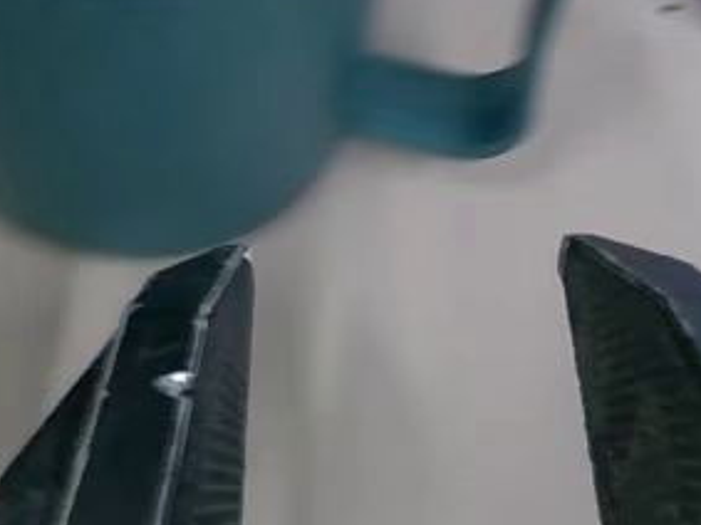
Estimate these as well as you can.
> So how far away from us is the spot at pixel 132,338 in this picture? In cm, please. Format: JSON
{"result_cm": 7.5}
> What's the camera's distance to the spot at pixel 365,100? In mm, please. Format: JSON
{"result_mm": 157}
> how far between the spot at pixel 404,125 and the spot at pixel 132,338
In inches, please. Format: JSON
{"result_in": 3.5}
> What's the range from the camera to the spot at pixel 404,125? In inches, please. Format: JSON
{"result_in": 6.2}
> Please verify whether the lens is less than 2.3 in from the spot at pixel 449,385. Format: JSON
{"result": false}
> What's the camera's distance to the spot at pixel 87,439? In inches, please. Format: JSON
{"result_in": 2.7}
